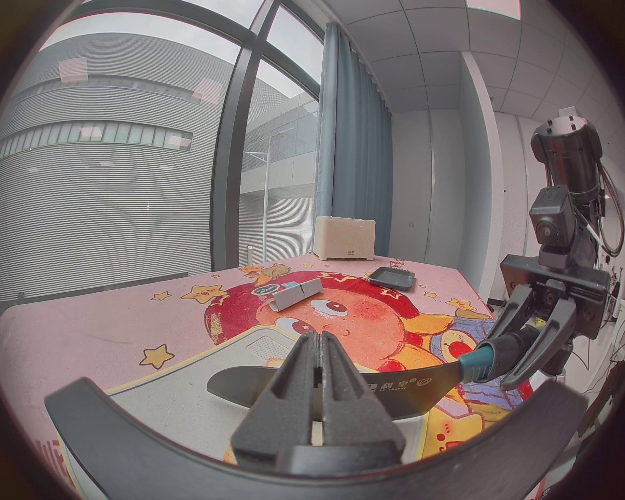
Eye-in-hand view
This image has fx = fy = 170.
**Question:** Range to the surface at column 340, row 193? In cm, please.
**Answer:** 107 cm

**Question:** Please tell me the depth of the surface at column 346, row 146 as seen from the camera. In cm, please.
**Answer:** 103 cm

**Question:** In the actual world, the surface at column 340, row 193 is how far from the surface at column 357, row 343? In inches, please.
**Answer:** 40 in

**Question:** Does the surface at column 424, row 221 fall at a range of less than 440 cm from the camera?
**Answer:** yes

